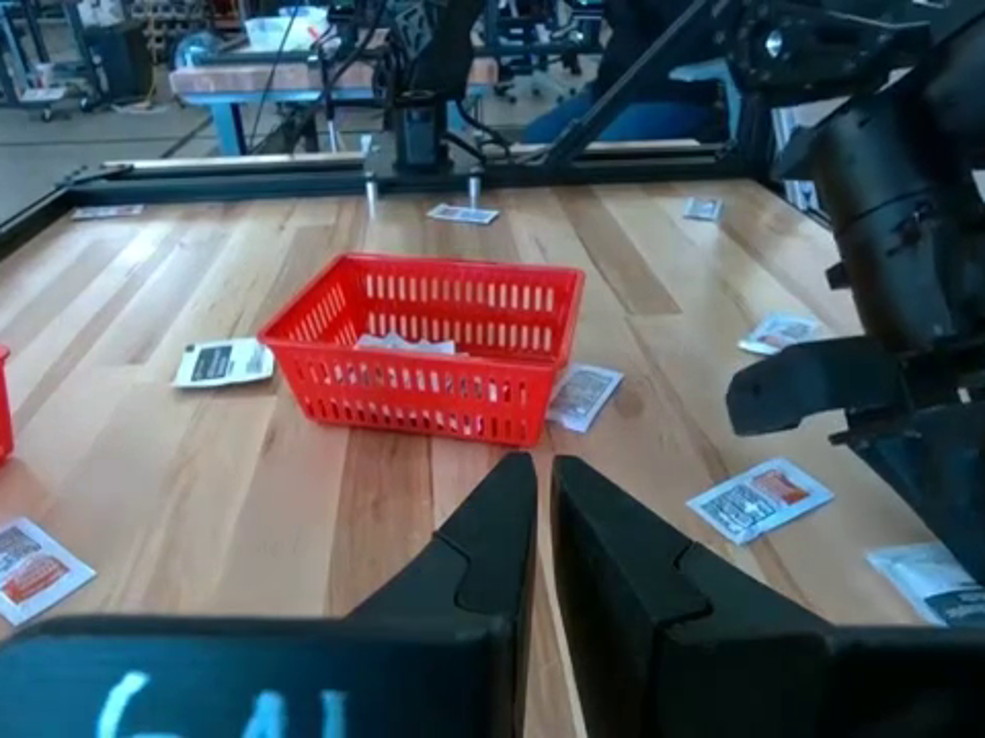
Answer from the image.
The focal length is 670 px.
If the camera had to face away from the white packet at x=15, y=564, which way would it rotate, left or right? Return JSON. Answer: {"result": "right"}
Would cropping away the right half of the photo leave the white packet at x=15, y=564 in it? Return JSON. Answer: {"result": "yes"}
